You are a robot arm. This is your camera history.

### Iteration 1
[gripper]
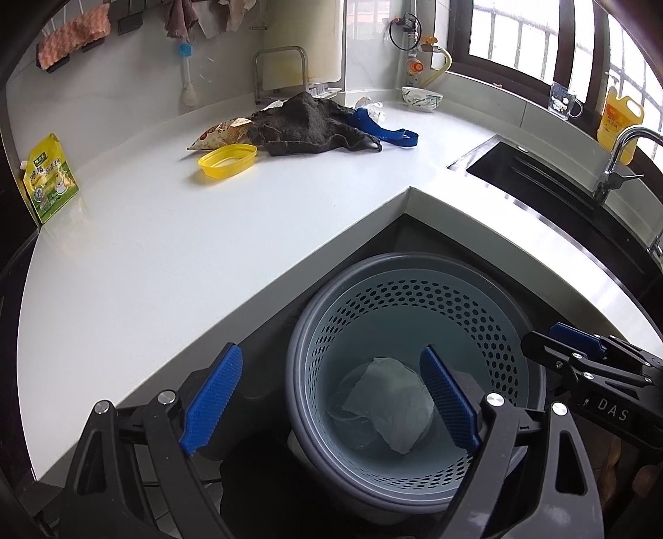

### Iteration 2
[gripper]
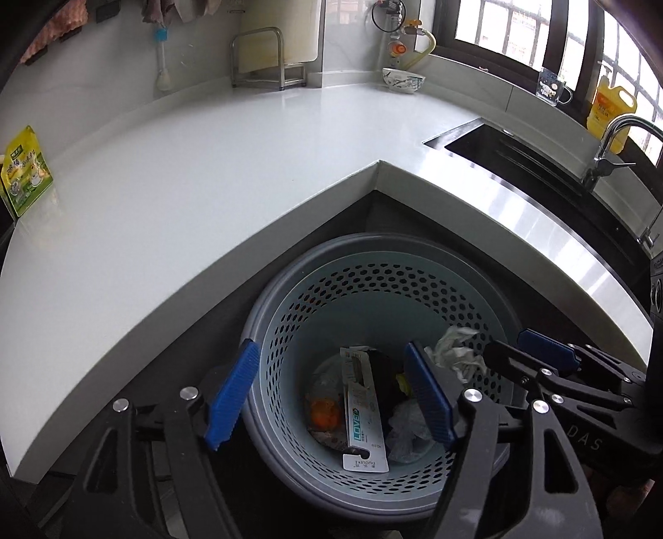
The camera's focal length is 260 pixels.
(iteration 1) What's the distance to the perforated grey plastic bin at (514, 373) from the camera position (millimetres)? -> 224
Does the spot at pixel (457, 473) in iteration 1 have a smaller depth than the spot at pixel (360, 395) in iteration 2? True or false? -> true
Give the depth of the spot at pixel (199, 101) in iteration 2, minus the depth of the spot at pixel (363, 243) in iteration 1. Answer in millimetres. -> 191
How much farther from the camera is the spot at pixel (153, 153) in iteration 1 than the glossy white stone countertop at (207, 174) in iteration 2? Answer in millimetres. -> 174
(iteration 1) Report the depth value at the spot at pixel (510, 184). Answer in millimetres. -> 517
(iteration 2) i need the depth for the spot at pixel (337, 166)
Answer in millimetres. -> 217
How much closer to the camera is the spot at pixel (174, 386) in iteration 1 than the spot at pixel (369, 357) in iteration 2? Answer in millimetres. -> 273
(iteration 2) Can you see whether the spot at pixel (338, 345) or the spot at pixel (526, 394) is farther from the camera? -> spot at pixel (338, 345)
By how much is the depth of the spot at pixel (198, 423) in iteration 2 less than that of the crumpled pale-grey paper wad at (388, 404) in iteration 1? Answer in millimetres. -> 339
